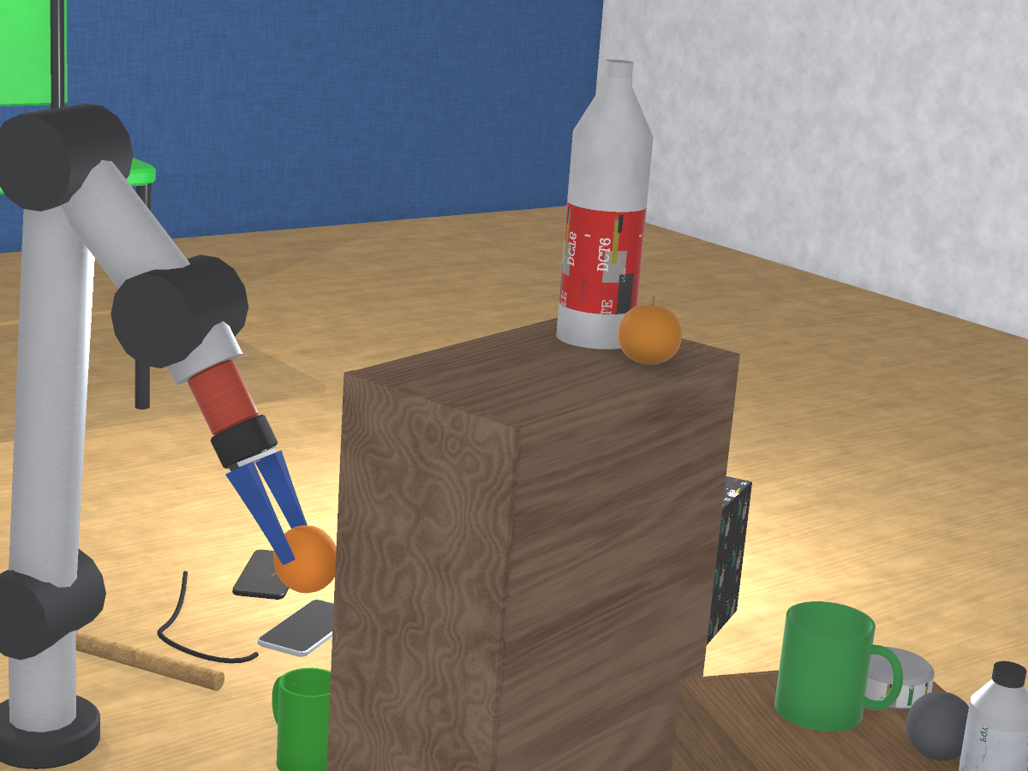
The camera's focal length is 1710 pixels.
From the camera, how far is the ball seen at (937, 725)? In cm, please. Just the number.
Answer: 165
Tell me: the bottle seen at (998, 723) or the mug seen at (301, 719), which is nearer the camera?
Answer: bottle
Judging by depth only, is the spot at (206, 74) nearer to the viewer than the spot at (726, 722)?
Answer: no
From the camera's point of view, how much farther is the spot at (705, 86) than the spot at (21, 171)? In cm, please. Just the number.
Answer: 322
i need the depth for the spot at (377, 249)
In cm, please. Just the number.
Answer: 466
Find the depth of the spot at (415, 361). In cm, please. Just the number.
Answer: 180
